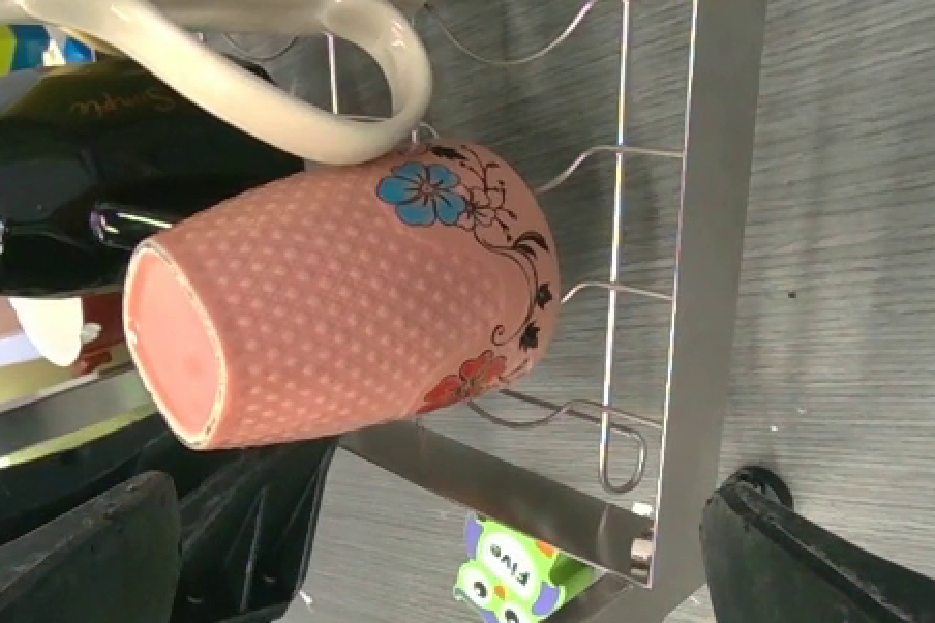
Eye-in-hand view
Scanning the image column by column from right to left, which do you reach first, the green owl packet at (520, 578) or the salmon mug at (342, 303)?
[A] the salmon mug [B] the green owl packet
[B] the green owl packet
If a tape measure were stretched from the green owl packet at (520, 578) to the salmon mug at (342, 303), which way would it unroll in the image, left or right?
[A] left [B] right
[A] left
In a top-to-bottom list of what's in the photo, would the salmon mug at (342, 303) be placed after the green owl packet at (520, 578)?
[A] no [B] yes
[A] no
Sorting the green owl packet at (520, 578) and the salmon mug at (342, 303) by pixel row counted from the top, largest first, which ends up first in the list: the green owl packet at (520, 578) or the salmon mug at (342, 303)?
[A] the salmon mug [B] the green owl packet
[B] the green owl packet
